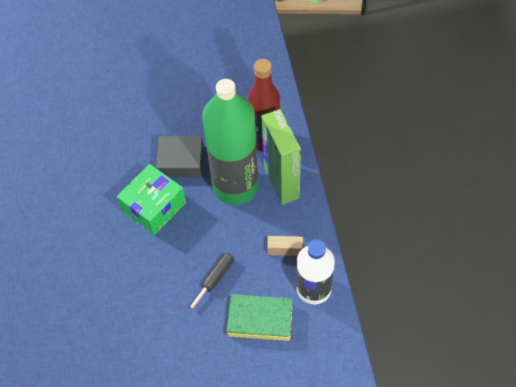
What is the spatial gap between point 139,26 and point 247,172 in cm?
51.2

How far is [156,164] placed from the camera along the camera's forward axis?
5.397 feet

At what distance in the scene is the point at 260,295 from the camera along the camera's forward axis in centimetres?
154.1

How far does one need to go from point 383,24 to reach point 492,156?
22.79 inches

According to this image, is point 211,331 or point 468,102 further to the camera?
point 468,102

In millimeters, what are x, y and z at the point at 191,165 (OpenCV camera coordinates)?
(-127, -53, 1642)

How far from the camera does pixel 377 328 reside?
7.397ft

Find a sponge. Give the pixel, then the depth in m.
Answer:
(260, 317), 1.495 m

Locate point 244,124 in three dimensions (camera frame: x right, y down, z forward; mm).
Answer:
(-22, -115, 1435)

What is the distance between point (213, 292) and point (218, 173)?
21.3 centimetres

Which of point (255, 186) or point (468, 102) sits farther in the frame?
point (468, 102)

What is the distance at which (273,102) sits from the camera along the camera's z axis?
157.2 cm

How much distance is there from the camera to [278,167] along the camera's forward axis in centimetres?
154.1

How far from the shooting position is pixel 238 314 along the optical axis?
1499mm

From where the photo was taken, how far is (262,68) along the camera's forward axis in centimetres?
150.8

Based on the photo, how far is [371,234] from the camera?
2.394m

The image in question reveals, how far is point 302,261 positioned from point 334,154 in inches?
44.49

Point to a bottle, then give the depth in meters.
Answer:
(231,145), 1.459 meters

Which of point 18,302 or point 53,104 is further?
point 53,104
